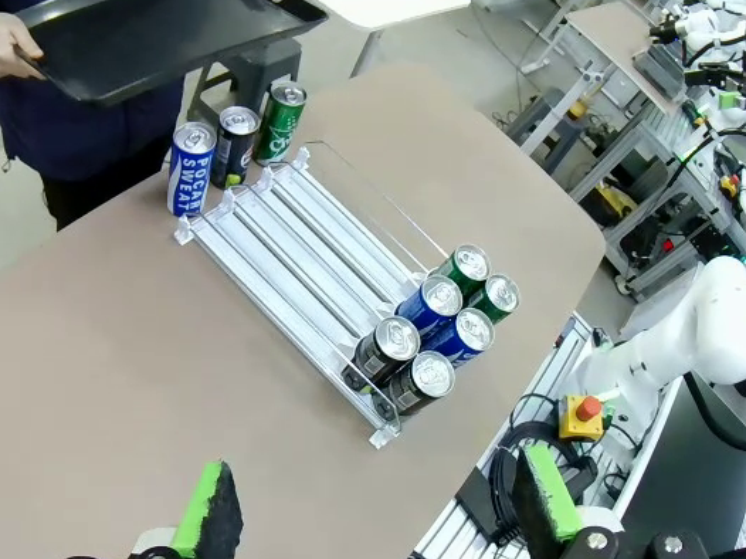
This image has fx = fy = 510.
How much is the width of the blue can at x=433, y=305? 6.5 cm.
